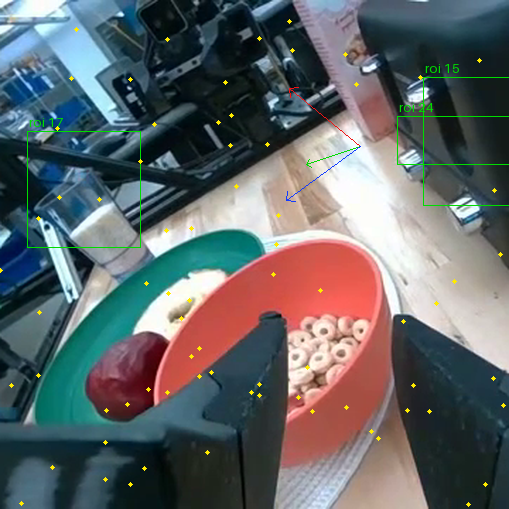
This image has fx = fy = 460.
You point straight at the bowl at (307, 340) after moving 0.3 cm left and 9.9 cm down.
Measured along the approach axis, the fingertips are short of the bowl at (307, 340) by 16.3 cm.
